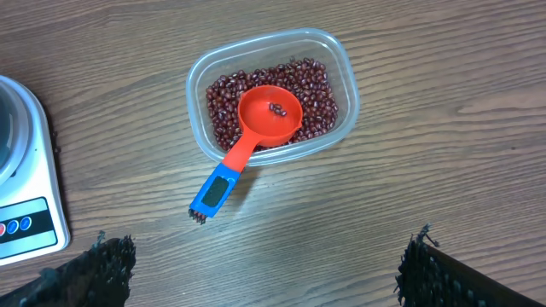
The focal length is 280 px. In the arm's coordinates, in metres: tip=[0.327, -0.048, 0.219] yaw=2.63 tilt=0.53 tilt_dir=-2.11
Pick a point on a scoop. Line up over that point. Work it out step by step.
Scoop: pixel (270, 128)
Where the gripper would land: (269, 202)
Gap right in the image ≈ 0.000 m
Gap up in the image ≈ 0.077 m
Image right, in the arm's axes = (cos(yaw), sin(yaw)) = (cos(2.63), sin(2.63)) = (-0.872, 0.490)
Image up, in the arm's axes = (-sin(yaw), cos(yaw)) = (-0.490, -0.872)
Move = gap right × image right + gap up × image up = 0.000 × (-0.872, 0.490) + 0.077 × (-0.490, -0.872) = (-0.038, -0.067) m
New position = tip + move = (0.327, -0.048) + (-0.038, -0.067) = (0.289, -0.115) m
Length of the move = √((-0.038)² + (-0.067)²) = 0.077 m
Lined up before the move (within 0.02 m)? 0.077 ≥ 0.02, so no
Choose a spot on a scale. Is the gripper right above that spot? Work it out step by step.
Scale: pixel (35, 235)
Where the gripper would land: (269, 202)
Gap right in the image ≈ -0.258 m
Gap up in the image ≈ -0.037 m
Image right, in the arm's axes = (cos(yaw), sin(yaw)) = (cos(2.63), sin(2.63)) = (-0.872, 0.490)
Image up, in the arm's axes = (-sin(yaw), cos(yaw)) = (-0.490, -0.872)
Move = gap right × image right + gap up × image up = -0.258 × (-0.872, 0.490) + (-0.037) × (-0.490, -0.872) = (0.243, -0.094) m
New position = tip + move = (0.327, -0.048) + (0.243, -0.094) = (0.570, -0.142) m
Length of the move = √(0.243² + (-0.094)²) = 0.261 m
Lined up (within 0.02 m)? 0.261 ≥ 0.02, so no
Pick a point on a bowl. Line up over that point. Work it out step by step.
Bowl: pixel (266, 50)
Where the gripper would land: (269, 202)
Gap right in the image ≈ -0.004 m
Gap up in the image ≈ 0.155 m
Image right, in the arm's axes = (cos(yaw), sin(yaw)) = (cos(2.63), sin(2.63)) = (-0.872, 0.490)
Image up, in the arm's axes = (-sin(yaw), cos(yaw)) = (-0.490, -0.872)
Move = gap right × image right + gap up × image up = -0.004 × (-0.872, 0.490) + 0.155 × (-0.490, -0.872) = (-0.072, -0.137) m
New position = tip + move = (0.327, -0.048) + (-0.072, -0.137) = (0.255, -0.185) m
Length of the move = √((-0.072)² + (-0.137)²) = 0.155 m
Lined up before the move (within 0.02 m)? 0.155 ≥ 0.02, so no
